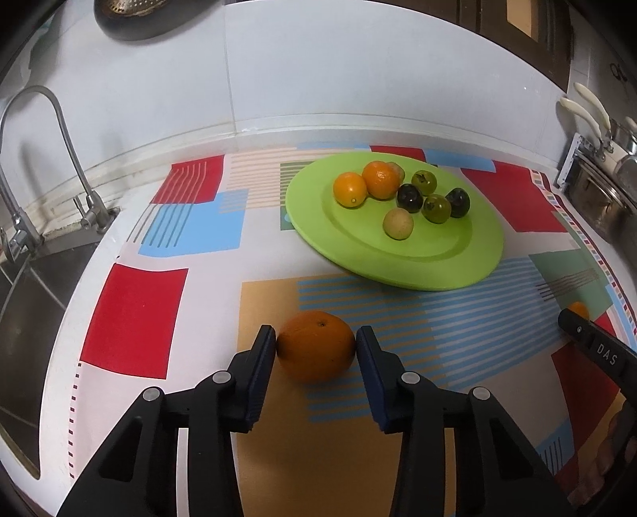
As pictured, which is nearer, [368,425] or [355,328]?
[368,425]

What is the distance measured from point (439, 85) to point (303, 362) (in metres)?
0.397

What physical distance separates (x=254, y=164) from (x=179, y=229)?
0.133 meters

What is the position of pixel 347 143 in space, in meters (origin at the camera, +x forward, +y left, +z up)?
(0.310, -0.045, 0.178)

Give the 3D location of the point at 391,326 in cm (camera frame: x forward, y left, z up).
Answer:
(15.1, -5.0, -3.7)

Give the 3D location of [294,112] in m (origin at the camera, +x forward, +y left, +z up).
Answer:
(0.286, 0.030, 0.218)

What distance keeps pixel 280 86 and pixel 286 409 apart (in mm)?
348

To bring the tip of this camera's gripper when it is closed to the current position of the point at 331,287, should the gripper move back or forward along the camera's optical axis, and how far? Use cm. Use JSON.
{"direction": "forward", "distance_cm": 4.3}

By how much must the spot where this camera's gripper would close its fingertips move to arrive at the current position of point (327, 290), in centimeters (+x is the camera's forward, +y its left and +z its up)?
(4.1, -0.8, 2.1)

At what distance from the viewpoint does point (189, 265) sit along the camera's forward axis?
18.8 cm

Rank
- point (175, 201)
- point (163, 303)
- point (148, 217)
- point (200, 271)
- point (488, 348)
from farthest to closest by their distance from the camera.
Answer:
1. point (175, 201)
2. point (148, 217)
3. point (200, 271)
4. point (163, 303)
5. point (488, 348)

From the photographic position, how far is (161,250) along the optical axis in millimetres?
199

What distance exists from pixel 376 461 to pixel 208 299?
0.501ft

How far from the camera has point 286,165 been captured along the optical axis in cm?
29.1

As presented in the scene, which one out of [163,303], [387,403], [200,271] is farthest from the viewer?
[200,271]

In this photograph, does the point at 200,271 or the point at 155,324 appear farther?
the point at 200,271

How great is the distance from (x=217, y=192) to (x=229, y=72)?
170 millimetres

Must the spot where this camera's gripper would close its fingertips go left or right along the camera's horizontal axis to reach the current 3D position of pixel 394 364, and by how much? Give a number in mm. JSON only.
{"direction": "right", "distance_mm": 30}

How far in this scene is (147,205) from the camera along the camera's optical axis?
236 millimetres

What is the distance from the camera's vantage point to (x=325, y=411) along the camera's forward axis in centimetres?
11.7

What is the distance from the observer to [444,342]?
14.2 centimetres

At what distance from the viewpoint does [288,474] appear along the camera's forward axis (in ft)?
0.305

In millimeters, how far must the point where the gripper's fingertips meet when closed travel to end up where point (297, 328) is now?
22

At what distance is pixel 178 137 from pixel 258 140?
127mm

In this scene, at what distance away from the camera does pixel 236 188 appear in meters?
0.267

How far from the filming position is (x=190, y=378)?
12.7cm

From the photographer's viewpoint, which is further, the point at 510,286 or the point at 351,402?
the point at 510,286
